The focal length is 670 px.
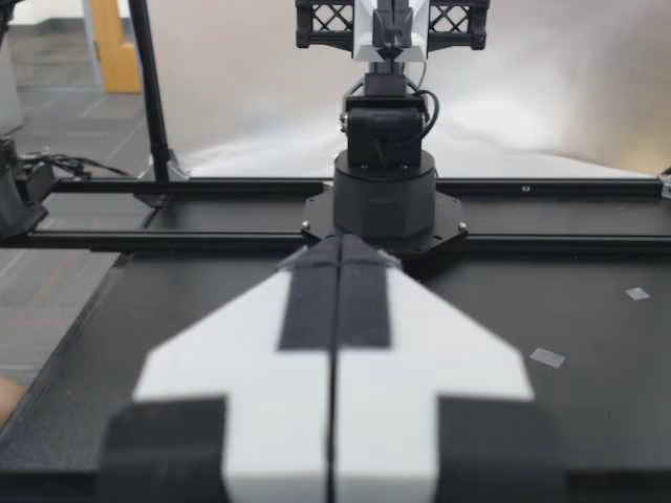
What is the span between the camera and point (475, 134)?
1118mm

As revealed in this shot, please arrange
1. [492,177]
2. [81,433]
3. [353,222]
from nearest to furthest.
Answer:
[81,433], [353,222], [492,177]

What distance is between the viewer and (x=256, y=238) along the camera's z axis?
2.691ft

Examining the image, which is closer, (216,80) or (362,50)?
(362,50)

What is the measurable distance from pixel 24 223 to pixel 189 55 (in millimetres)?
427

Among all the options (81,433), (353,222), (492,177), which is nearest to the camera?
(81,433)

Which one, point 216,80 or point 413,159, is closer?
point 413,159

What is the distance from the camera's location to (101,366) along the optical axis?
2.062 ft

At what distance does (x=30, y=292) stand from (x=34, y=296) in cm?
2.0

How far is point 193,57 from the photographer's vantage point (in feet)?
3.531

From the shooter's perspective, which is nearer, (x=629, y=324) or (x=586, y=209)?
(x=629, y=324)

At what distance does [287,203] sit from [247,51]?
28.7 centimetres

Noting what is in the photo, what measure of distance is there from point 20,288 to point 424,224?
1423 mm

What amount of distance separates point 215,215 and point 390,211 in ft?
1.005

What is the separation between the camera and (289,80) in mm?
1094

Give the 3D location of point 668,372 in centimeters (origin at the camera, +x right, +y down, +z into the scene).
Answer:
(30.3, 10.0, 60.0)

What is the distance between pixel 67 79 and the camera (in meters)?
3.495

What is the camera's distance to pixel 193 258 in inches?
32.18

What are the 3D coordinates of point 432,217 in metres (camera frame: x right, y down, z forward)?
(0.114, -0.050, 0.765)

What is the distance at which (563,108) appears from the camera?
107.8 centimetres

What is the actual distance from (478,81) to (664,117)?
29.7 cm

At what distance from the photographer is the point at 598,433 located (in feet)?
1.754

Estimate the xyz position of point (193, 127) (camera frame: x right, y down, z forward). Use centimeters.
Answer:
(-23.6, -22.8, 113.3)
